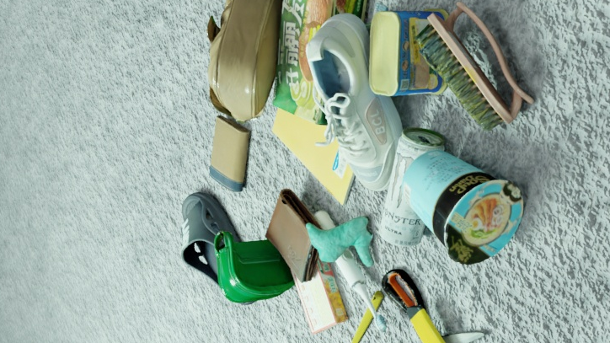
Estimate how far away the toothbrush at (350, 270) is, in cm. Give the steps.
Edges: (315, 212), (385, 329)
True size parallel to the image plane ≈ 20.0 cm
Size in pixels = √((385 − 315)² + (329 − 212)²) = 136 px
Focal length ≈ 770 px
Depth = focal length × true size ÷ size in pixels = 770 × 20.0 ÷ 136 = 113.2 cm
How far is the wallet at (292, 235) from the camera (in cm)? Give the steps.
Edges: (284, 189), (308, 280)
True size parallel to the image plane ≈ 14.8 cm
Size in pixels = √((308 − 284)² + (280 − 189)²) = 94 px
Depth = focal length × true size ÷ size in pixels = 770 × 14.8 ÷ 94 = 121.2 cm
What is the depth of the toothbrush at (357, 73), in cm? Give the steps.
Edges: (336, 15), (364, 147)
True size parallel to the image plane ≈ 17.6 cm
Size in pixels = √((364 − 336)² + (147 − 15)²) = 135 px
Depth = focal length × true size ÷ size in pixels = 770 × 17.6 ÷ 135 = 100.4 cm
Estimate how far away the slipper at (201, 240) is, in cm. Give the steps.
Edges: (211, 194), (211, 279)
True size parallel to the image plane ≈ 15.9 cm
Size in pixels = 279 − 194 = 85 px
Depth = focal length × true size ÷ size in pixels = 770 × 15.9 ÷ 85 = 144.0 cm
